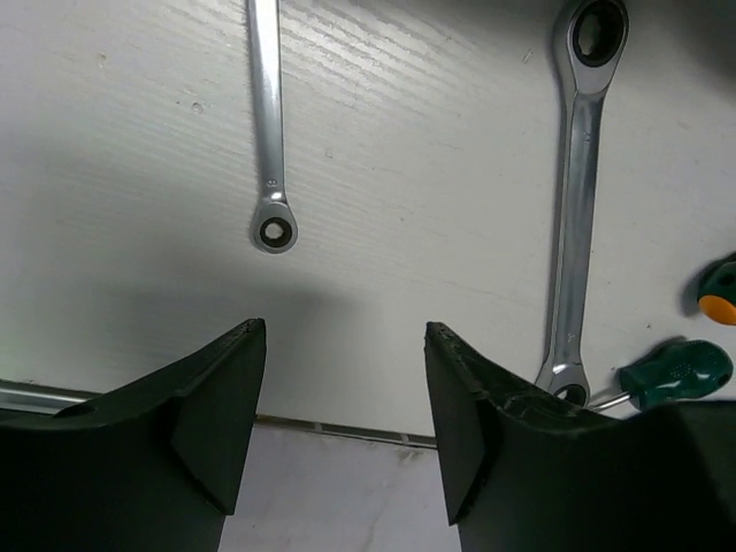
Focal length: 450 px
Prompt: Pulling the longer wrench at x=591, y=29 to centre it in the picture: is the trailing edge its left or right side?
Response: right

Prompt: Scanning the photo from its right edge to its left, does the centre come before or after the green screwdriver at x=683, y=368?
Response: after

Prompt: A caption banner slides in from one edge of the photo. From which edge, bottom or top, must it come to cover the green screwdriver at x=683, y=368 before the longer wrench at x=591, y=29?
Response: bottom

